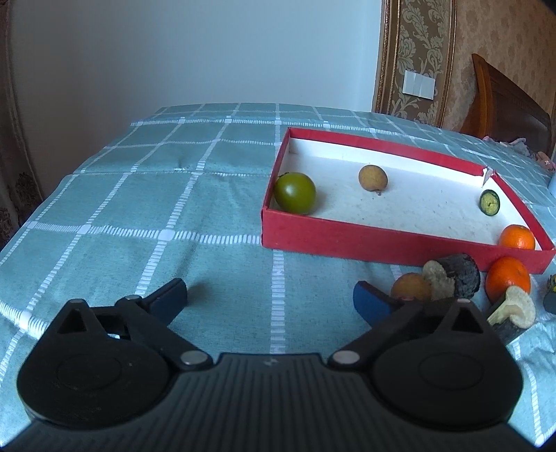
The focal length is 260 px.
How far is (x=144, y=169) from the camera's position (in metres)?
0.29

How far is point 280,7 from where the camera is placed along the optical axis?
587 mm

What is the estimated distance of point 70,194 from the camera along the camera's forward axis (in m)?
0.24

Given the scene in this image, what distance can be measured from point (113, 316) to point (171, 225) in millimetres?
132

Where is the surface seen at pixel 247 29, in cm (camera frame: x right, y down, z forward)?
(-6.8, -56.6, 61.6)

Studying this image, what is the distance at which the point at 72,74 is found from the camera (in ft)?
1.73

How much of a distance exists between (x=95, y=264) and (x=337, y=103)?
0.88 metres

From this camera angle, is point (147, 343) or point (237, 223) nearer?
point (147, 343)

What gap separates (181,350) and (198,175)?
0.23 metres

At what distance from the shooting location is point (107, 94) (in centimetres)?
61.4

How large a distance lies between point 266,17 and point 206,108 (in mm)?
378

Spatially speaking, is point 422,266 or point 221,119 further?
point 221,119

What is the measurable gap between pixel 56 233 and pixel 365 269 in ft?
0.91

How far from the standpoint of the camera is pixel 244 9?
1.882 feet

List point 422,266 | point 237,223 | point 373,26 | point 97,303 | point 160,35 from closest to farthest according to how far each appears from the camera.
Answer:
point 97,303 < point 422,266 < point 237,223 < point 160,35 < point 373,26

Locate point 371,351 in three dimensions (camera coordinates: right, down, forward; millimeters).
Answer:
(28, 37, 63)

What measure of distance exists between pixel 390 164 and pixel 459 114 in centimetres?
108.3

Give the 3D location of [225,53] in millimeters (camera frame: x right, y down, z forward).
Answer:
(-135, -496, 647)

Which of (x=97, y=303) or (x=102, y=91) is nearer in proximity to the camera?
(x=97, y=303)

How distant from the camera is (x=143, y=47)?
22.31 inches

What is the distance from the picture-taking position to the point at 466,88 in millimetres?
866

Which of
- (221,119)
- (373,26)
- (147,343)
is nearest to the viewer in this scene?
(147,343)

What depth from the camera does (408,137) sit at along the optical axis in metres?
0.45
